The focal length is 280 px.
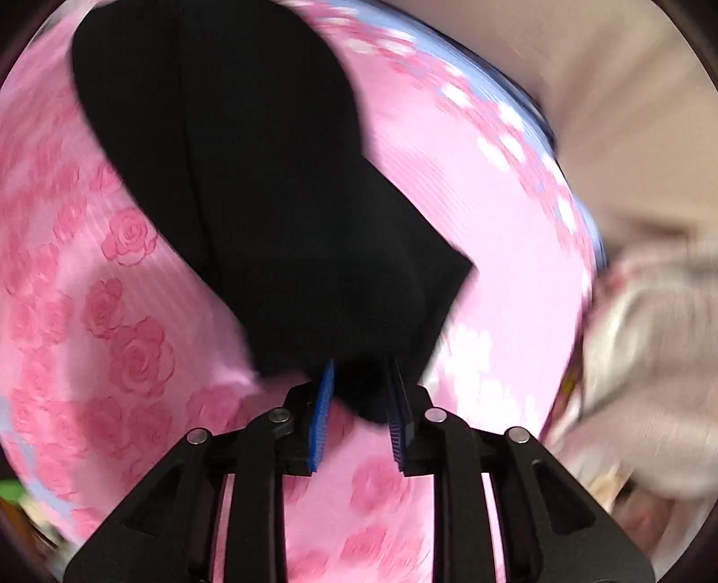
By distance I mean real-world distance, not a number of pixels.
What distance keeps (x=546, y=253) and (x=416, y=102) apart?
0.659 ft

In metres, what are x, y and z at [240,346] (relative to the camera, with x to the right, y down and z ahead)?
(-0.057, 0.026, 0.124)

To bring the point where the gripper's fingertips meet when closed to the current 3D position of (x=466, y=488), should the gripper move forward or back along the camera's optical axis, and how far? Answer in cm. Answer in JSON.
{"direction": "back", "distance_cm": 8.2}

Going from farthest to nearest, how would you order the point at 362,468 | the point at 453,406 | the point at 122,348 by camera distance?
the point at 453,406
the point at 362,468
the point at 122,348

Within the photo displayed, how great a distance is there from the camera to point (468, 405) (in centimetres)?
16.7

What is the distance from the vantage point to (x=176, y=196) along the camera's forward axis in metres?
0.119

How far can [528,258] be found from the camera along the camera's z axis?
22.1 centimetres

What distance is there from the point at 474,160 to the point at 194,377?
0.913 ft

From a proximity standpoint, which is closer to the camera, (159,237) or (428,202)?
(159,237)

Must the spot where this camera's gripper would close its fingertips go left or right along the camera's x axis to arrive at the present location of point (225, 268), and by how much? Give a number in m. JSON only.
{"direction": "left", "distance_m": 0.065}

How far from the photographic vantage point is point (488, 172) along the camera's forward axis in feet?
0.751

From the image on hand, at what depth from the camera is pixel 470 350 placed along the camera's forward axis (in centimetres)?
17.7

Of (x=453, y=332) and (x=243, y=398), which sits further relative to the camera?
(x=453, y=332)

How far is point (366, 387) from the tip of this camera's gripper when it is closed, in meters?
0.013

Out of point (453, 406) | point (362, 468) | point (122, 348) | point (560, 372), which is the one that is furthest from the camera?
point (560, 372)

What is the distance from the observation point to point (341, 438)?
133 mm

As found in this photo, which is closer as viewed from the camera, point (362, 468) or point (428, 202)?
point (362, 468)

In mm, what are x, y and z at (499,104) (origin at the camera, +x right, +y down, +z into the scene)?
(187, -247, 267)

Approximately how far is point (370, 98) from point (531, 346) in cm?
26.0

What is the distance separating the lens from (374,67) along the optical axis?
219mm

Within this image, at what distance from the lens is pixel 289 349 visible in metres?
0.128

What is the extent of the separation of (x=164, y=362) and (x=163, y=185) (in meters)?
0.095

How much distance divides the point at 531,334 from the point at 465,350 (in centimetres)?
8.2

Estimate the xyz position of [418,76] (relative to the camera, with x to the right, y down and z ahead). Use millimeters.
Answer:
(68, -241, 235)

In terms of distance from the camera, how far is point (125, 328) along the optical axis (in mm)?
102

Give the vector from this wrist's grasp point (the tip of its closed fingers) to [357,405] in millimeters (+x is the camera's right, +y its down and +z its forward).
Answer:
(-1, 22, 6)

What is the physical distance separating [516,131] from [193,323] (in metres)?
0.391
